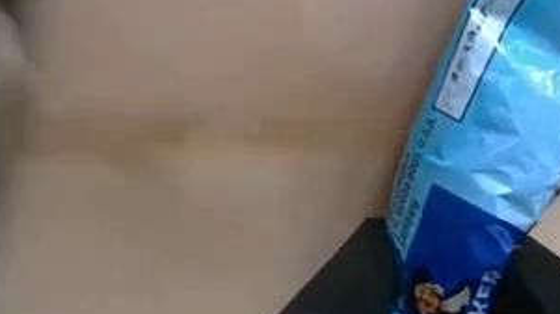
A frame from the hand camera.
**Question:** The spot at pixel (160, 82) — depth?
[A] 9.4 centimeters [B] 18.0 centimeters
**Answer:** A

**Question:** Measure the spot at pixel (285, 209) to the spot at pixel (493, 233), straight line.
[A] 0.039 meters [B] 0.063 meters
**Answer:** A

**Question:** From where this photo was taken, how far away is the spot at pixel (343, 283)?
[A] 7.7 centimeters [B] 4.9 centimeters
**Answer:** A

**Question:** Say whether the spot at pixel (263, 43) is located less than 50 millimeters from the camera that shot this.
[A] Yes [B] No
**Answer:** B

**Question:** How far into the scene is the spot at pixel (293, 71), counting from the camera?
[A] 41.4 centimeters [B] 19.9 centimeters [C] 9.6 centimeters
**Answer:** C

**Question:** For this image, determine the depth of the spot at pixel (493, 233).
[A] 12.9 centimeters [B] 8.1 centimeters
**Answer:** B

